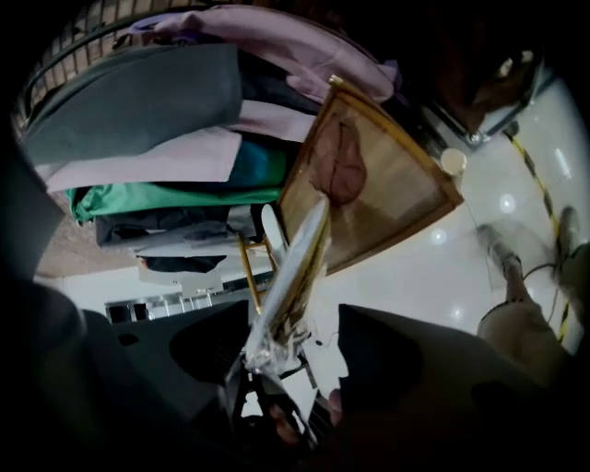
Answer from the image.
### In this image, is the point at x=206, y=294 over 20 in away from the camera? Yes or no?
Yes

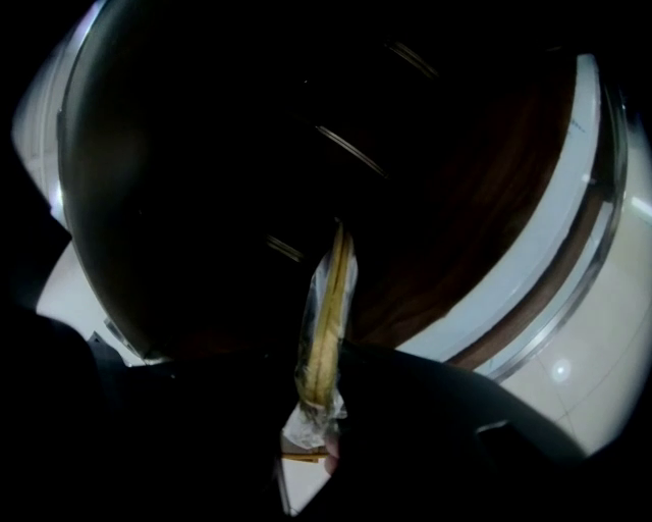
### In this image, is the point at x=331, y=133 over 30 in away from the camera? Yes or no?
No

